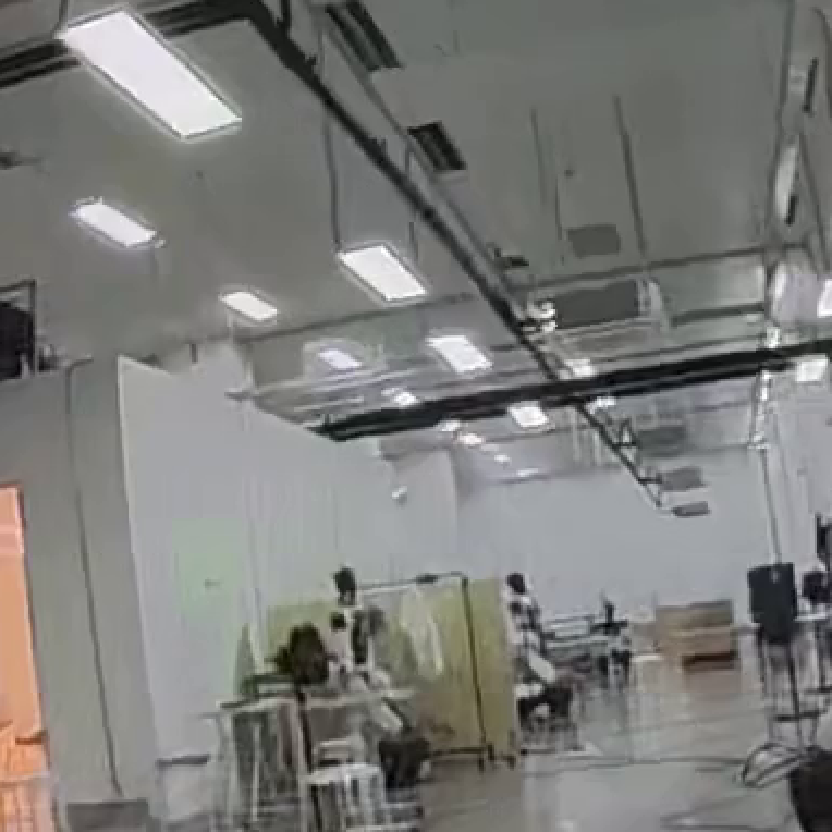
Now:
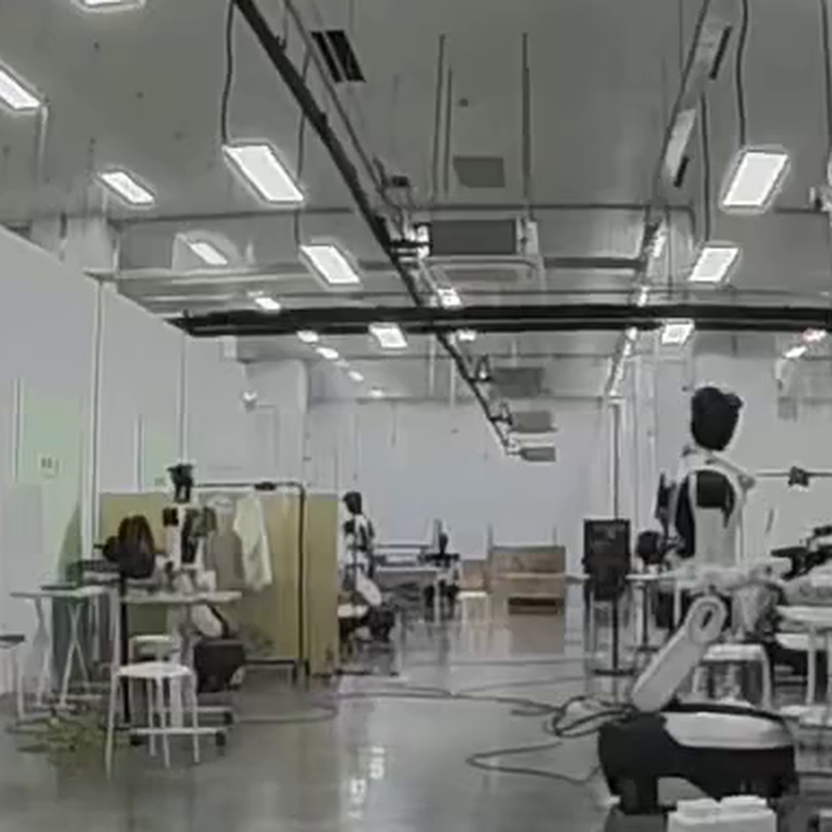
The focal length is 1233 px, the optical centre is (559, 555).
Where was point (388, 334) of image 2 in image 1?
[527, 412]
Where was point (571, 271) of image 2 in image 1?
[698, 324]
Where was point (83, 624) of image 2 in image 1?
[265, 736]
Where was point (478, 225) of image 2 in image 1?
[599, 292]
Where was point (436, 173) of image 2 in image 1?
[551, 247]
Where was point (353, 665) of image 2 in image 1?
[537, 743]
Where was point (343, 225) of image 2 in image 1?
[466, 312]
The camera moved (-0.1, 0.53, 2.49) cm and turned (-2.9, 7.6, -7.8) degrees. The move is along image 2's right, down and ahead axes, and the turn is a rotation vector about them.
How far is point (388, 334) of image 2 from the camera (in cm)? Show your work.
In image 1: (527, 412)
Lens distortion: small
Without the rotation = (527, 412) rotated by (2.9, -7.6, 7.8) degrees = (386, 332)
Disparity in x = 386 - 388 = -2 px, too small to triangulate
Estimated depth ≈ 783.2 cm
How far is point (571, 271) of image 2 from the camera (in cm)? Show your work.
In image 1: (698, 324)
Lens distortion: small
Without the rotation = (698, 324) rotated by (2.9, -7.6, 7.8) degrees = (569, 271)
Disparity in x = 569 - 571 = -2 px, too small to triangulate
Estimated depth ≈ 819.3 cm
